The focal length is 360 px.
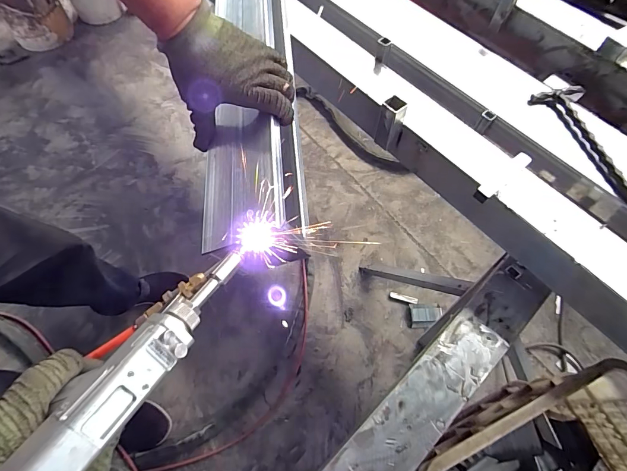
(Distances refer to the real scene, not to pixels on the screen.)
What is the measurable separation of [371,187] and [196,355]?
0.859 meters

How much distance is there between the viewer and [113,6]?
1.768m

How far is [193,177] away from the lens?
4.640ft

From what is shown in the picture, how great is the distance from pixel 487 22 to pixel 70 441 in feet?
3.149

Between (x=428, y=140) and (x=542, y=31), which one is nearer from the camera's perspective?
(x=428, y=140)

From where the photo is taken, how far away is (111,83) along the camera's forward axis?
1630mm

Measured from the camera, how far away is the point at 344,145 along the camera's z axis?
148.0 cm

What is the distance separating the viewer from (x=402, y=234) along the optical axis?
130.5cm

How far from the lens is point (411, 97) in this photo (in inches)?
23.18

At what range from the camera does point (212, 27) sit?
400 mm

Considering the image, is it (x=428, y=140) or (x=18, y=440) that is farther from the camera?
(x=428, y=140)

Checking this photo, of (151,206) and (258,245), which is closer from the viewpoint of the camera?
(258,245)

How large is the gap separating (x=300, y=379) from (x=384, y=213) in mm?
659

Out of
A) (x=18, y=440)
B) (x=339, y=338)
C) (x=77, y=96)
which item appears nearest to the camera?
(x=18, y=440)

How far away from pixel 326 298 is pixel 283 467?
1.615ft

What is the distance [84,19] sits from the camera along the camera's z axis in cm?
180.1

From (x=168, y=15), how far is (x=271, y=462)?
1052mm

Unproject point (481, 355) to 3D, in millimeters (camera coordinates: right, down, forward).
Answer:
(236, 169, 502)

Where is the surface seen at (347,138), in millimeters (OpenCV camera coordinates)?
(142, -402, 1489)

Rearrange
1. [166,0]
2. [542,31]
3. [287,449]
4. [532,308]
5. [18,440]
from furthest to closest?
[287,449] → [542,31] → [532,308] → [166,0] → [18,440]

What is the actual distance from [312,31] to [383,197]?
2.561ft

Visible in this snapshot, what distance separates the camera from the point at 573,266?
0.477 metres

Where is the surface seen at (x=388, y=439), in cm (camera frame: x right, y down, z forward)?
(9.5, 26.0, 45.7)
